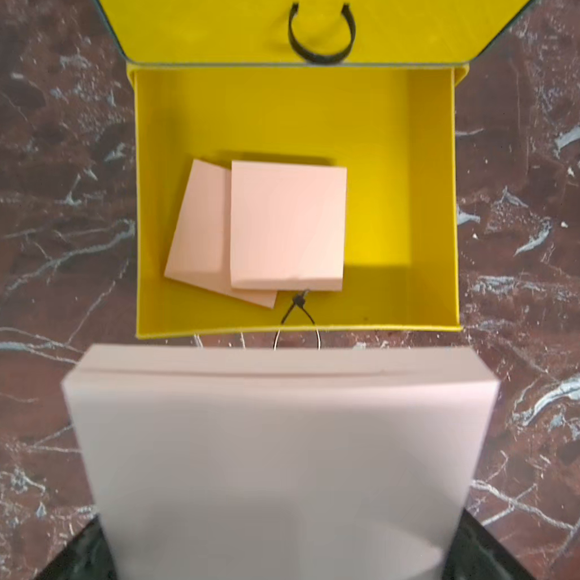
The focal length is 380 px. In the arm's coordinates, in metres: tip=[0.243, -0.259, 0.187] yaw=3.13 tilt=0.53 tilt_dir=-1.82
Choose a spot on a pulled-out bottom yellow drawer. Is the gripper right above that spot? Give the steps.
Pulled-out bottom yellow drawer: pixel (430, 197)
Going straight down, the gripper lands at: (279, 514)
Error right in the image ≈ 0.120 m
Error up in the image ≈ 0.120 m
Image right, in the arm's axes = (cos(yaw), sin(yaw)) = (cos(3.13), sin(3.13)) = (-1.000, 0.012)
Image up, in the arm's axes = (-sin(yaw), cos(yaw)) = (-0.012, -1.000)
Move = error right · image right + error up · image up = 0.120 · (-1.000, 0.012) + 0.120 · (-0.012, -1.000) = (-0.121, -0.119) m
New position = tip + move = (0.243, -0.259) + (-0.121, -0.119) = (0.122, -0.378) m
Length of the move = √((-0.121)² + (-0.119)²) = 0.170 m
Lined up (within 0.02 m)? 0.170 ≥ 0.02, so no
